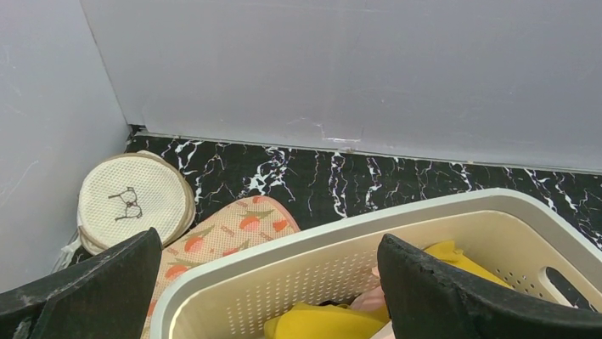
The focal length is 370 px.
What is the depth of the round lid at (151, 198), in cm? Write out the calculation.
Physical size ≈ 15.8 cm
Edges: (79, 204), (192, 195)
Size in pixels = √((192 - 79)² + (204 - 195)²) = 113 px
Distance = focal length · physical size / size in pixels = 370 · 15.8 / 113 = 51.7 cm
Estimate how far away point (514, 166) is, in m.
0.639
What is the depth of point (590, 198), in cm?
59.5
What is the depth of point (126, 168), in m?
0.555
